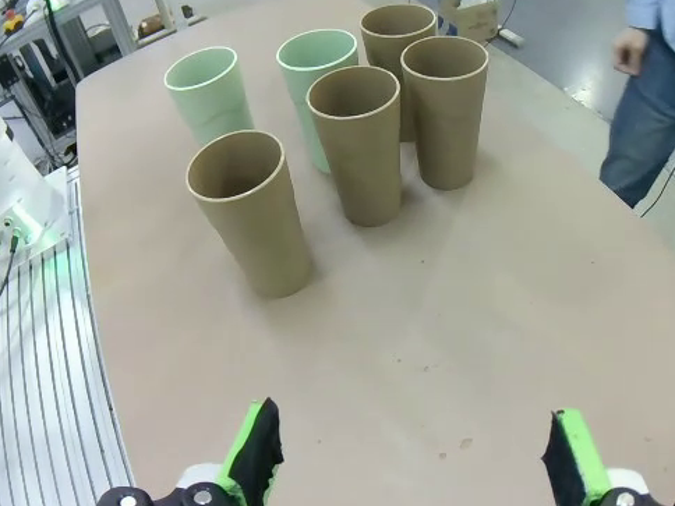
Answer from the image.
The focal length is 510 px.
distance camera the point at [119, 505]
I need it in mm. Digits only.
79

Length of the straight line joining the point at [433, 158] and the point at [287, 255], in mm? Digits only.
197

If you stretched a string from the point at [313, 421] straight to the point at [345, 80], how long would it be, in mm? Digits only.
333

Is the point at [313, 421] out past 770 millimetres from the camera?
no

